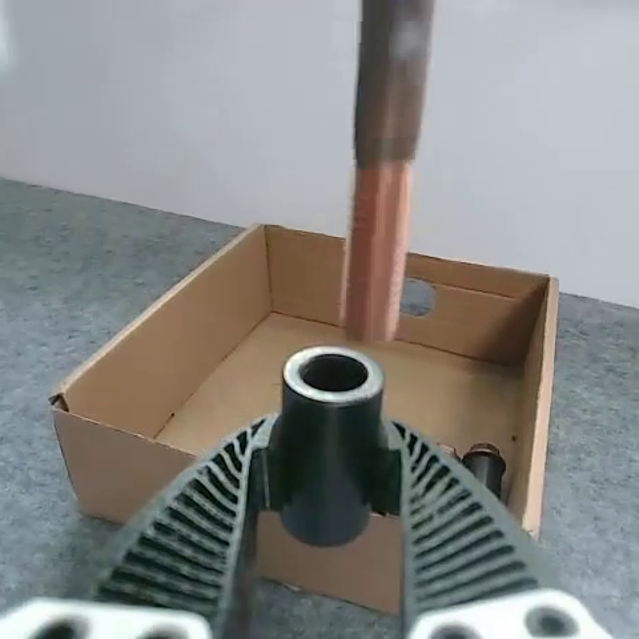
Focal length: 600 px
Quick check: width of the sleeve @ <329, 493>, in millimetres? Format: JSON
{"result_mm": 23}
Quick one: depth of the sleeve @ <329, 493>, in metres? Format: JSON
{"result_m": 0.113}
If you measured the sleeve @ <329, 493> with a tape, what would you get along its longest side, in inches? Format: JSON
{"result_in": 1.6}
